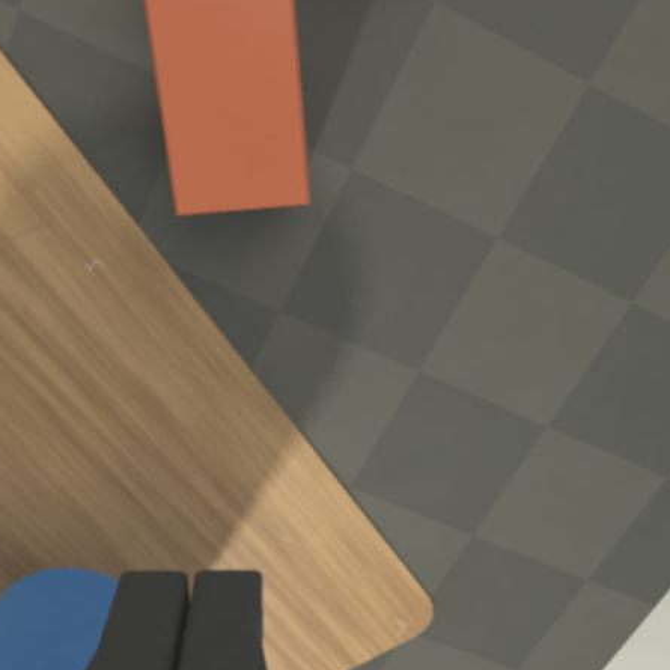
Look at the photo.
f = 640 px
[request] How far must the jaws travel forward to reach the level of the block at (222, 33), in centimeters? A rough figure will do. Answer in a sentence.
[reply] Along the tool axis, the block at (222, 33) sits beyond the tool tip by 6 centimeters.
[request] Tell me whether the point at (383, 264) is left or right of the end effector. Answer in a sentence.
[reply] To reach the point at (383, 264), the hand has to go right.
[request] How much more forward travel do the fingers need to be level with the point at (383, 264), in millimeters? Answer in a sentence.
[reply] Ignoring sideways offset, the point at (383, 264) is ahead of the fingertips along the gripper's pointing direction by 90 millimeters.
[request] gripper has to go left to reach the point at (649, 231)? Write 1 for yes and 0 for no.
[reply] 0
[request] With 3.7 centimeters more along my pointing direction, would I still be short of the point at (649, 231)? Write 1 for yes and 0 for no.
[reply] 1
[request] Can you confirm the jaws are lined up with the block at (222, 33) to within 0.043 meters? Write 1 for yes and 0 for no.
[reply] 0
